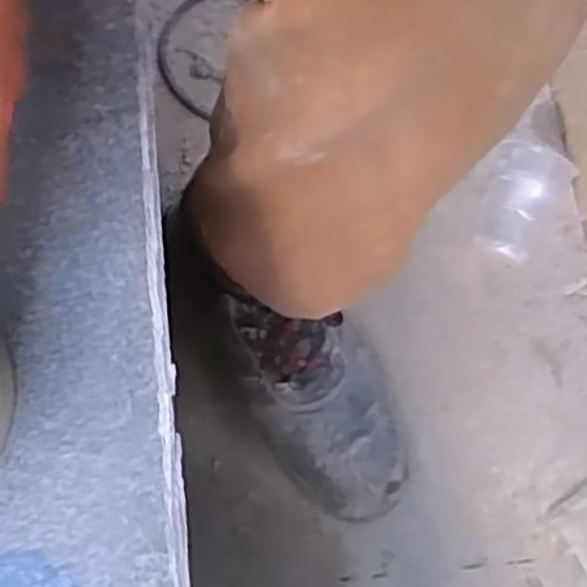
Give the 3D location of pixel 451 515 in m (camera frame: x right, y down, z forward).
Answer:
(0.129, 0.181, 0.697)

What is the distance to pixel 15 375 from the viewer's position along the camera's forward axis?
308 millimetres

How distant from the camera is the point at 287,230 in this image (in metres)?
0.416

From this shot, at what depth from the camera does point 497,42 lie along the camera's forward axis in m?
0.268

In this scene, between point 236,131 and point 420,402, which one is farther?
point 420,402

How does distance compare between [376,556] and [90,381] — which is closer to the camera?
[90,381]

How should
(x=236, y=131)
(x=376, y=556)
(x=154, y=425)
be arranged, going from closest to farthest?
(x=154, y=425), (x=236, y=131), (x=376, y=556)

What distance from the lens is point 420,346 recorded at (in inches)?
28.60

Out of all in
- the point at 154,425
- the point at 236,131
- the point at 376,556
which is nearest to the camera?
the point at 154,425

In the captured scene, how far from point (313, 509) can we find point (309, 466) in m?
0.062

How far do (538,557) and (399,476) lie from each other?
0.144 m

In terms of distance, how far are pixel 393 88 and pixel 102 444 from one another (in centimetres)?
17.2

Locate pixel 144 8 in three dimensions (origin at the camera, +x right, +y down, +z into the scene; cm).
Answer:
(-6.9, -13.2, 35.3)

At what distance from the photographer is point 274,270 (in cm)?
44.6

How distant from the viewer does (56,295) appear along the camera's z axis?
0.319 m

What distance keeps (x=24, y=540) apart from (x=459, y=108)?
225mm

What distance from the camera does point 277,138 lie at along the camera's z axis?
35.9cm

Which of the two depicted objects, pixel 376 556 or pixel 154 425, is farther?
pixel 376 556

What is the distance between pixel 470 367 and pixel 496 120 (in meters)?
0.448

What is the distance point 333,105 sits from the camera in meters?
0.316

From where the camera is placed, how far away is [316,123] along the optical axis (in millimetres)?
330

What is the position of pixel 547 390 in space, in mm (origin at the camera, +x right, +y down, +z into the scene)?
(217, 81, 725)

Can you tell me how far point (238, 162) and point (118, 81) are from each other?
0.261 ft
